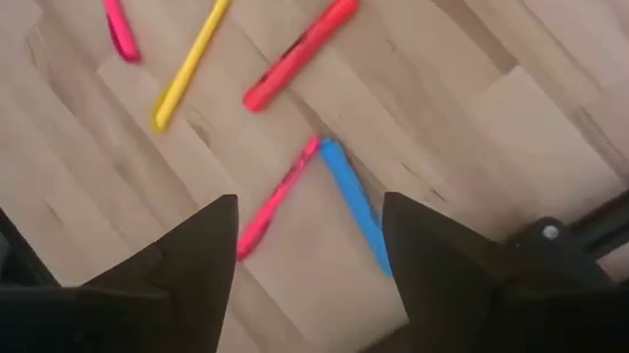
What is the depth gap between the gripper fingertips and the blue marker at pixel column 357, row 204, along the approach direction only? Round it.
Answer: 7 in.
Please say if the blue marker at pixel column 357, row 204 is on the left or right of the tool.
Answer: Right.
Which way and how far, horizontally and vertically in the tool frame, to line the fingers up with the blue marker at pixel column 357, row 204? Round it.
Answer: Right by 2 in and down by 4 in.
